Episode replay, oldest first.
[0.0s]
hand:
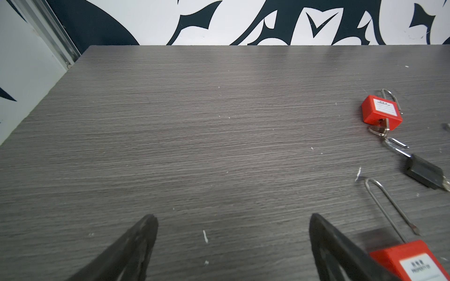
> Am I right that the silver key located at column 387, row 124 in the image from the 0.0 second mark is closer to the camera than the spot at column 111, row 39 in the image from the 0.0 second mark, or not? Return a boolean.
True
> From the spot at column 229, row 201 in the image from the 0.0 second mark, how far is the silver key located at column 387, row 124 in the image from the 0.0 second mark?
Approx. 24.0cm
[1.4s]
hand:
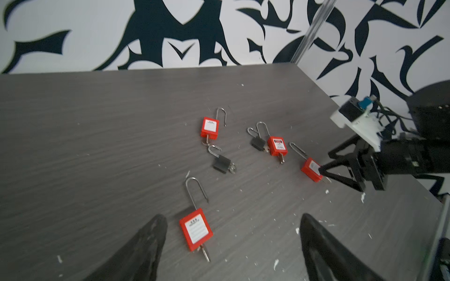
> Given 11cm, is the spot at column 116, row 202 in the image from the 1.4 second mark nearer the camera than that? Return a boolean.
False
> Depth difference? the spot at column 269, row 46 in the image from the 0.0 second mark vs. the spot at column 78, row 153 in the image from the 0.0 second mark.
Approx. 20.7cm
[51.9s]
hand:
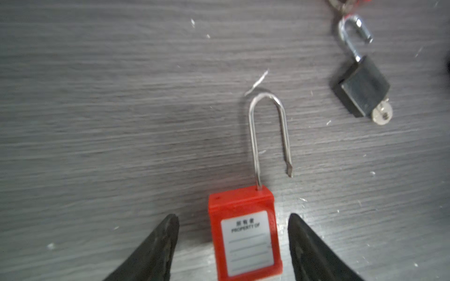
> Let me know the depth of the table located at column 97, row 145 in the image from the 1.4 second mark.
Approx. 29.8cm
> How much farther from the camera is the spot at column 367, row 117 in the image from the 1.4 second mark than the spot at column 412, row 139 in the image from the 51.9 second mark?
14.8cm
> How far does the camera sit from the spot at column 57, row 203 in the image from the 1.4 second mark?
Approx. 23.4cm
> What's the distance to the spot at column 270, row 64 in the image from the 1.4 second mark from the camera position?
Approx. 71.1cm
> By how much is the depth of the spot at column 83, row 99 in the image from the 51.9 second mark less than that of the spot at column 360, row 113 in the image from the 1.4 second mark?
17.6cm
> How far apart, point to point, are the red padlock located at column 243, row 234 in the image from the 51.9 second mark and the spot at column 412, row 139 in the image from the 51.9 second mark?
Approx. 15.6cm
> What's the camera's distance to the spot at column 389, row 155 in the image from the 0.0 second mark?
Approx. 20.6cm
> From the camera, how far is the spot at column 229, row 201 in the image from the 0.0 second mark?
Approx. 16.3cm
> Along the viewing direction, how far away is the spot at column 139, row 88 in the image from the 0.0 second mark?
Approx. 27.4cm
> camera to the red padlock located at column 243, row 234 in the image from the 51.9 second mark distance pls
Approx. 9.0cm
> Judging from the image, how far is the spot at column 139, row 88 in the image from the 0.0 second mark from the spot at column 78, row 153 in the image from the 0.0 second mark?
Approx. 13.0cm
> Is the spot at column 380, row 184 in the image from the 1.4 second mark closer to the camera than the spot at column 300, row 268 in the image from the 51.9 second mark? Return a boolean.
False
